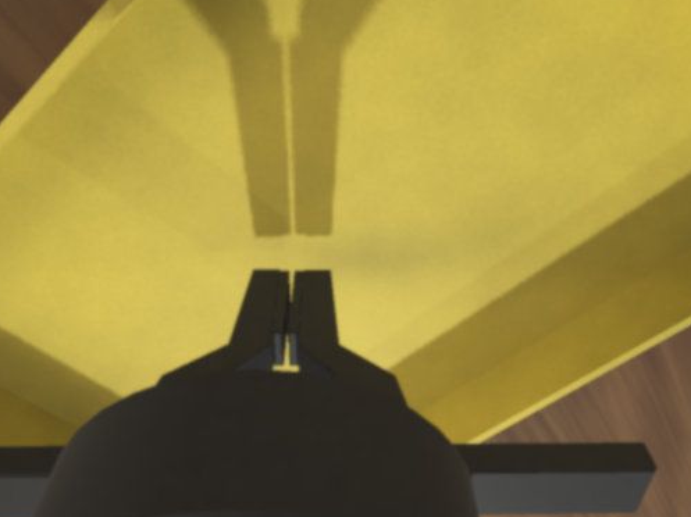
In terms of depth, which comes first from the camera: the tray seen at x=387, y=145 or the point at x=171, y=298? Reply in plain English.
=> That's the tray seen at x=387, y=145.
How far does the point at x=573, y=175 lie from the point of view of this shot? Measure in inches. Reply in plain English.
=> Approximately 5.5 inches.
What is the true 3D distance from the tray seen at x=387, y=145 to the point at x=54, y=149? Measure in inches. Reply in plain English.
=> About 2.8 inches, straight-line.
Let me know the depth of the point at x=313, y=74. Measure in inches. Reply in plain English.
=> It's roughly 4.9 inches from the lens.
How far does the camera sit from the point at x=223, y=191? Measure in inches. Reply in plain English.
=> It's about 5.5 inches away.
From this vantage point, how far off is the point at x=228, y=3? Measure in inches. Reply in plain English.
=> It's 4.6 inches away.
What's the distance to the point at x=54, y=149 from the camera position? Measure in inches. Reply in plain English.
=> It's 5.2 inches away.
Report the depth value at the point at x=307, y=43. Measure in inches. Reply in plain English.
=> That's 4.8 inches.
